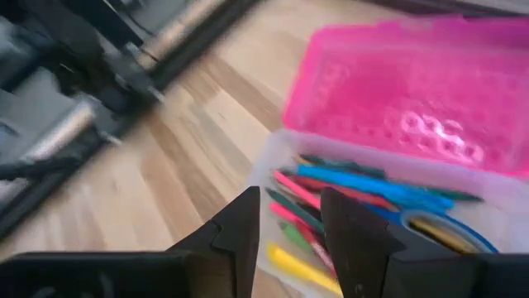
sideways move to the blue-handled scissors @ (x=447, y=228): 5.0 inches to the right
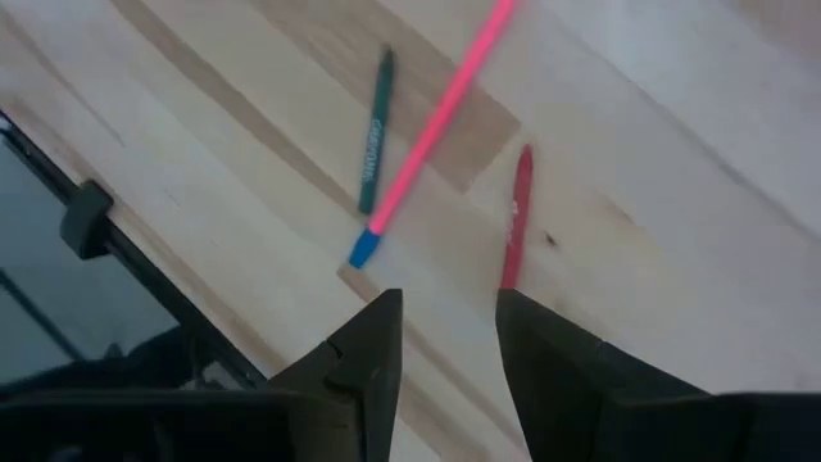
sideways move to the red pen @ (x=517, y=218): 1.7 inches to the right
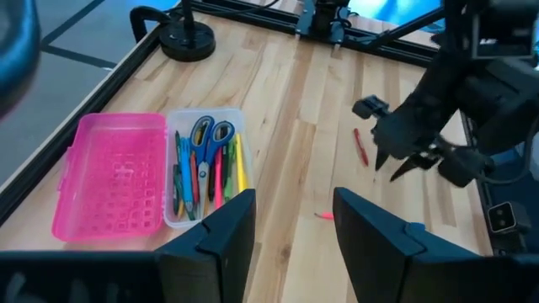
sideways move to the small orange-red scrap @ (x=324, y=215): 3.0 inches to the right
